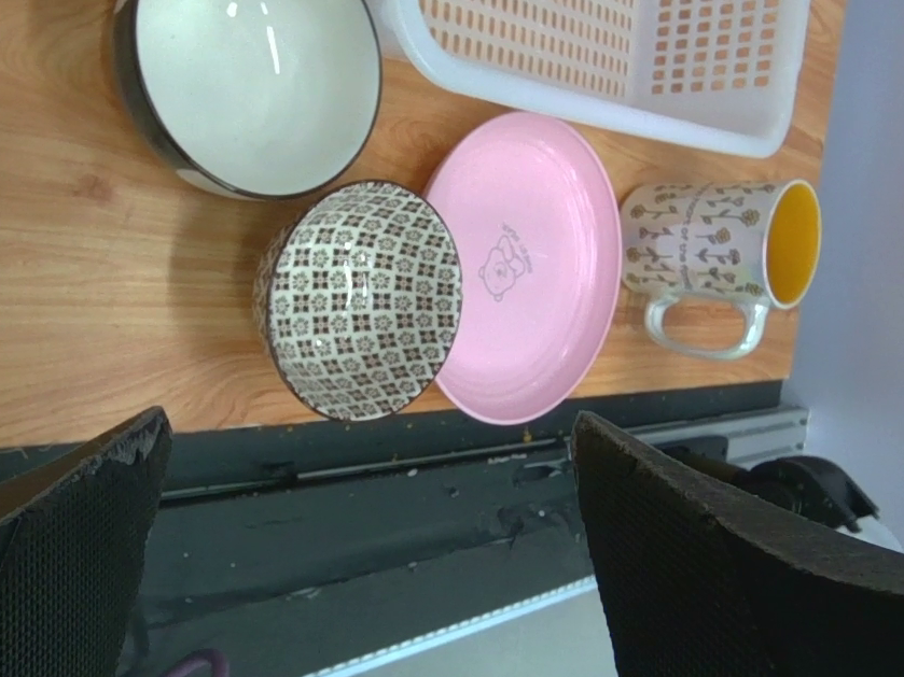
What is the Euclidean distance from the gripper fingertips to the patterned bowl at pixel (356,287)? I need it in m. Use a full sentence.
The gap from the gripper tips to the patterned bowl is around 0.188 m.
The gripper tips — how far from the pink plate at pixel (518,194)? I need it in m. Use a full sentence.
The distance separating the pink plate from the fingertips is 0.351 m.
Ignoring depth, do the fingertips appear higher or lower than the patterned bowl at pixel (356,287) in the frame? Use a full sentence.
The fingertips are lower in the frame.
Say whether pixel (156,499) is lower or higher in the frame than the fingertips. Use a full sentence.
Pixel (156,499) is lower in the frame.
